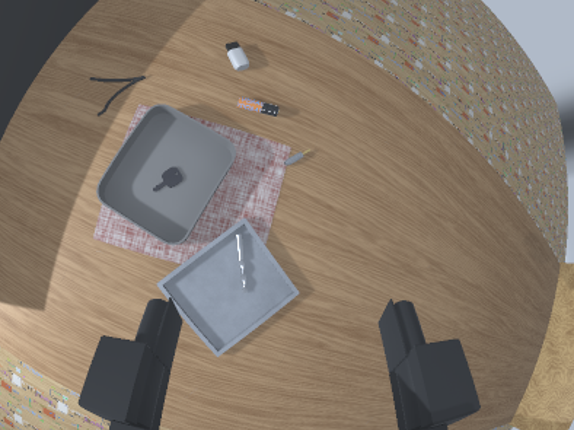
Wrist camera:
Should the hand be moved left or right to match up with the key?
left
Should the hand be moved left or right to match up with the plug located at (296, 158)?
right
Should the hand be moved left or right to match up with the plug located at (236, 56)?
left
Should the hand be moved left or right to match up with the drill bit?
left
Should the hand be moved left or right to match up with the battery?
left
